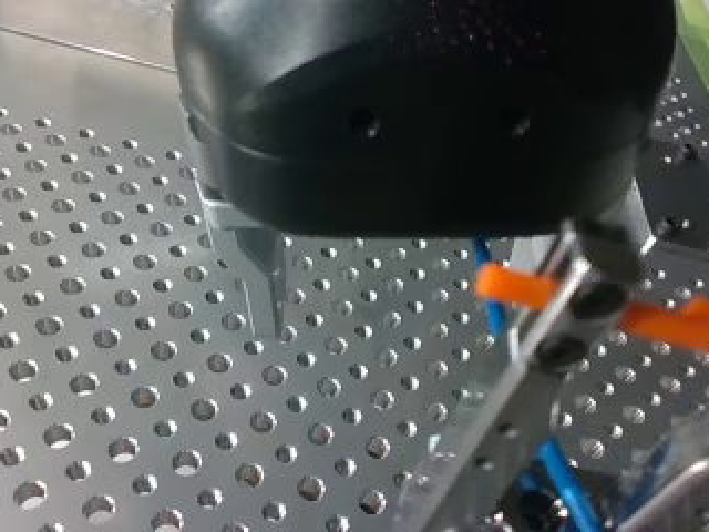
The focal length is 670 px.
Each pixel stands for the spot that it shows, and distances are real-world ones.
the point at 346,280 / the point at 286,431 distance - 77 mm
measured depth of the point at 49,114 - 317 mm
the point at 668,238 compared to the point at 623,455, nearer - the point at 623,455
additional distance the point at 428,342 beyond the point at 266,424 - 38 mm
est. distance the point at 428,342 to the point at 266,424 - 75 mm
distance camera to the point at 286,431 - 226 mm
camera depth of the point at 346,280 - 282 mm
